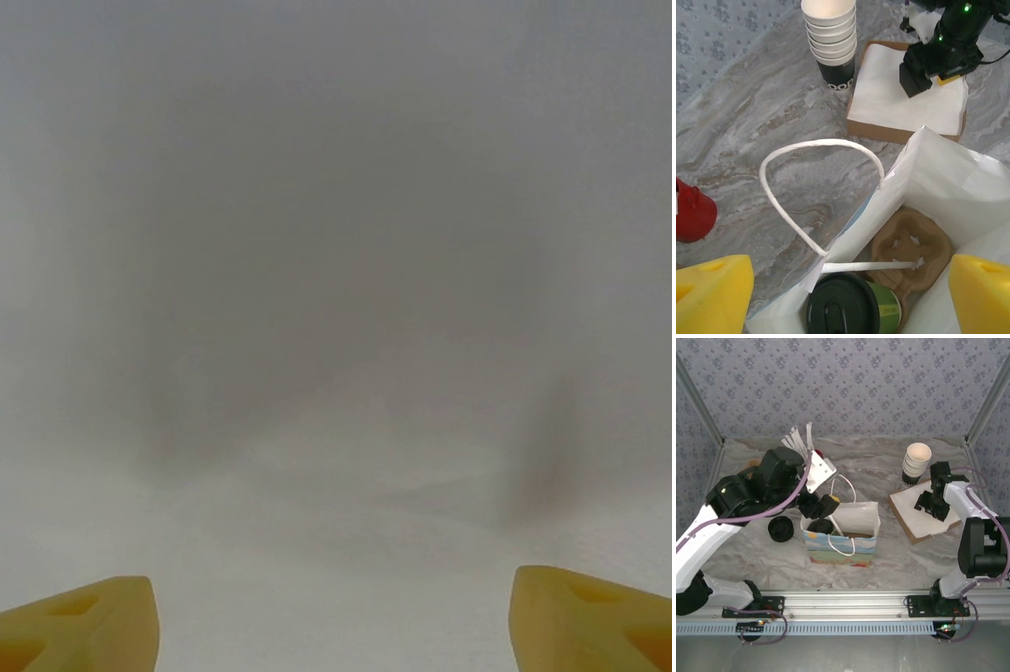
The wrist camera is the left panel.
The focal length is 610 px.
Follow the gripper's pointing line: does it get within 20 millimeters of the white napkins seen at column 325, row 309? nope
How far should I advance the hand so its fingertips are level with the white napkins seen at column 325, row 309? about 27 millimeters
